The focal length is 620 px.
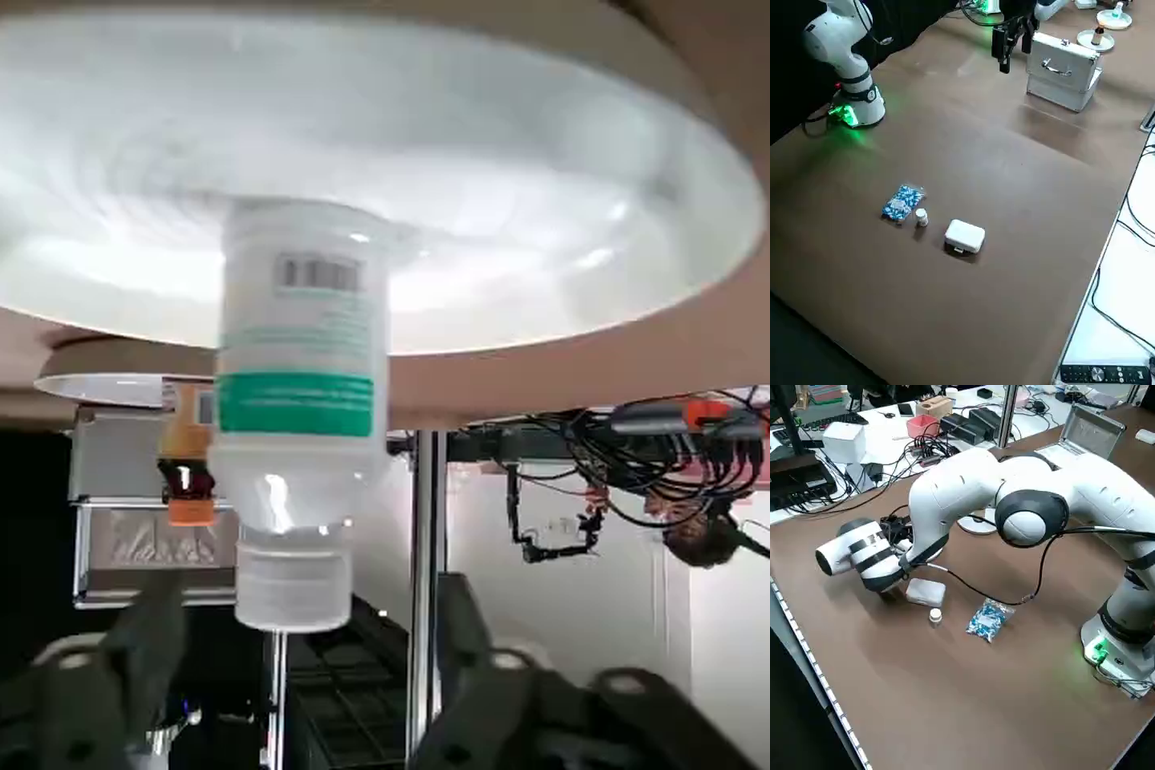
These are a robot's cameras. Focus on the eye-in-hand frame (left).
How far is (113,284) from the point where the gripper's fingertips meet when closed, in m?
0.11

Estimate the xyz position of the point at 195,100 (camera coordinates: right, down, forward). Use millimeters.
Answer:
(-29, -43, 92)

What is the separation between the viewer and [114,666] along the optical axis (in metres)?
0.10

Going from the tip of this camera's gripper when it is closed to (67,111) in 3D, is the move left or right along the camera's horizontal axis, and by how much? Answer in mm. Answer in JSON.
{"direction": "left", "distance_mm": 35}

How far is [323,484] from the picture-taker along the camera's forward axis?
5.58 inches

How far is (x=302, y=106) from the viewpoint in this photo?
0.10 meters

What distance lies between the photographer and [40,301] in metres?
0.18

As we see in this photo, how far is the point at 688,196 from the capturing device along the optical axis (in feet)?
0.36

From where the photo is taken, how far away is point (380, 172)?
0.13m

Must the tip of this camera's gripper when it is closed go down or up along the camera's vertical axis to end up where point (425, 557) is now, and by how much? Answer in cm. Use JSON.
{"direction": "down", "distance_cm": 20.2}

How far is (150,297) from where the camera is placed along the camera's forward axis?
0.19m

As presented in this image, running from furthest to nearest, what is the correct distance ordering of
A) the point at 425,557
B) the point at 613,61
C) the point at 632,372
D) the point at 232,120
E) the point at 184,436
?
the point at 425,557
the point at 632,372
the point at 184,436
the point at 232,120
the point at 613,61

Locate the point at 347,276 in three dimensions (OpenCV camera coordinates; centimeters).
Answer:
(-0.9, -2.5, 14.4)

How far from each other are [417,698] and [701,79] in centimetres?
94.0

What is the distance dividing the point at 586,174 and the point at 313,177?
0.05 meters

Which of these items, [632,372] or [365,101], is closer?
[365,101]

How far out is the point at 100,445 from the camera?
724mm

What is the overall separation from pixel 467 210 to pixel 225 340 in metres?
0.06

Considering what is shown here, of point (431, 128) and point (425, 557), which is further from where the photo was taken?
point (425, 557)

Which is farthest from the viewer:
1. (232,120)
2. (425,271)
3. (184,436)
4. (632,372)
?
(632,372)

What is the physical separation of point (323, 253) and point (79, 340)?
0.24 metres

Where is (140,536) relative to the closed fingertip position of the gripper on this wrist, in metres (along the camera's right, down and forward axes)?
(-0.350, 0.176, 0.756)

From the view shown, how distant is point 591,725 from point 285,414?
8.2cm

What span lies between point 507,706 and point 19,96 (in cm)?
12.0

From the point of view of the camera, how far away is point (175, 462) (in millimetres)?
371

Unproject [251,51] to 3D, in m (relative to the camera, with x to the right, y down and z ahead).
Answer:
(-0.016, -0.041, 0.075)

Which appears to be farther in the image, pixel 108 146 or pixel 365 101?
pixel 108 146
